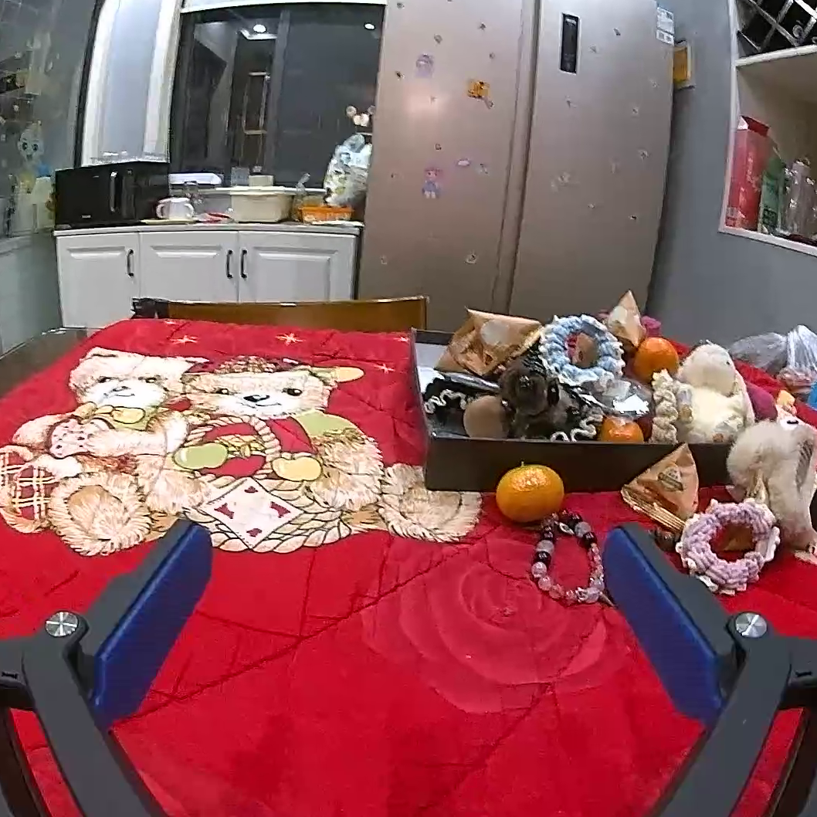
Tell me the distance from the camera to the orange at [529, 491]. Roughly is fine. about 26 centimeters
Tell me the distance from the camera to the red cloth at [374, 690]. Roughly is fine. about 16 centimeters
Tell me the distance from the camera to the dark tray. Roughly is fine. about 29 centimeters
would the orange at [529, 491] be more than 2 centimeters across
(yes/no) yes
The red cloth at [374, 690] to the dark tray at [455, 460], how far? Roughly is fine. about 16 centimeters
